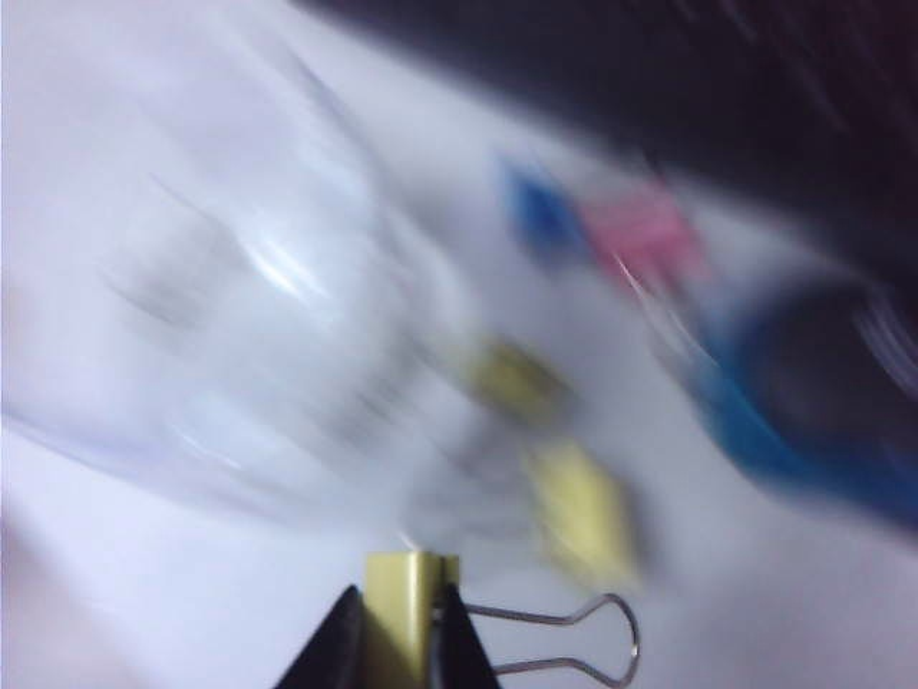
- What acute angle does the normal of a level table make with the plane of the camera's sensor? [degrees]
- 64°
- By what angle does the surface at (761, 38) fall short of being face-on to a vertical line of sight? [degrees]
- 5°
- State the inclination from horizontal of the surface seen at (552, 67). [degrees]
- 31°
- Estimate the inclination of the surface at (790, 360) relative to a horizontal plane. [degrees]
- 24°
